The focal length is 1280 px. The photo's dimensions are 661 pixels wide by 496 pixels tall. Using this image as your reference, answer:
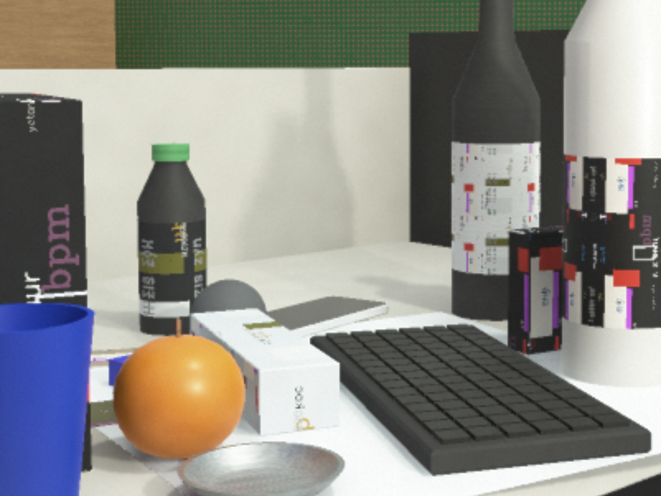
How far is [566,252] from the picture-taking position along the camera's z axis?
87.5 cm

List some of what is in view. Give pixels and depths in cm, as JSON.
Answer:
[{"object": "bottle", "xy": [492, 155], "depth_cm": 105.8}, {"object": "phone", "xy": [325, 313], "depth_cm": 107.8}, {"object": "bowl", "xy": [261, 473], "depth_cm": 68.3}]

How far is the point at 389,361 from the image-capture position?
868mm

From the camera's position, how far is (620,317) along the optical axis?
846mm

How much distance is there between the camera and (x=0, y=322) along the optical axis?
2.114 feet

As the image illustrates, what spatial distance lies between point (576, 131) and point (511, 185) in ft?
0.70

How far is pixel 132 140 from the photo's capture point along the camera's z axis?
1313 millimetres

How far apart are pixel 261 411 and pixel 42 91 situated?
591 millimetres

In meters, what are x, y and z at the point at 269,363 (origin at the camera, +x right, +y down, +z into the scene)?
(-0.036, 0.069, 0.774)

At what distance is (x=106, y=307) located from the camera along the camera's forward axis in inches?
46.05

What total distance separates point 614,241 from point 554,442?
0.20 meters

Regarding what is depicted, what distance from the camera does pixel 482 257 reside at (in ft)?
3.52

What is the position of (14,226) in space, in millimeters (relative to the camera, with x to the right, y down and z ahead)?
(-162, -11, 676)

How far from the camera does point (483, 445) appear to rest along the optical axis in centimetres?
68.7
